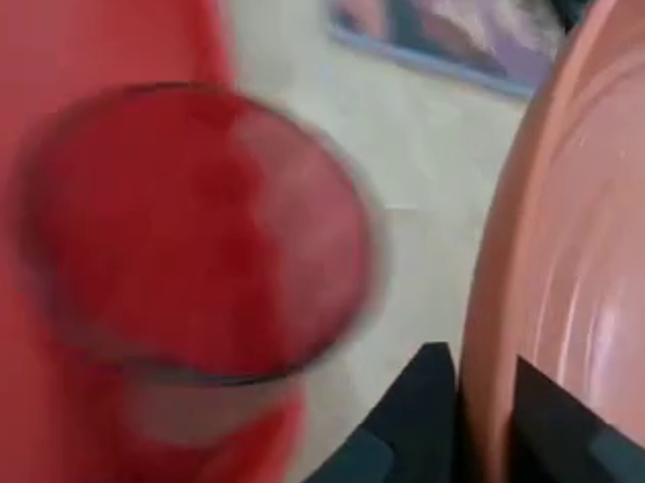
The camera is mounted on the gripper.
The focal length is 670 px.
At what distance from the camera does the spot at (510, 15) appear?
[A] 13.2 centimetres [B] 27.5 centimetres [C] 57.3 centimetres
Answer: C
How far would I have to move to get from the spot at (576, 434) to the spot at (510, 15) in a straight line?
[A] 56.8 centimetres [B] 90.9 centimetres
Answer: A
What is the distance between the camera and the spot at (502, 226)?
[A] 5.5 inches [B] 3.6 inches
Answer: B
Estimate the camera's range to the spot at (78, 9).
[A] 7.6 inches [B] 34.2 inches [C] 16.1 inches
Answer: C
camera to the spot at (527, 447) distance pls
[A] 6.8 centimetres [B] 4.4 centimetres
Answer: A
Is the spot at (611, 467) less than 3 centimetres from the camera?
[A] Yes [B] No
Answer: B
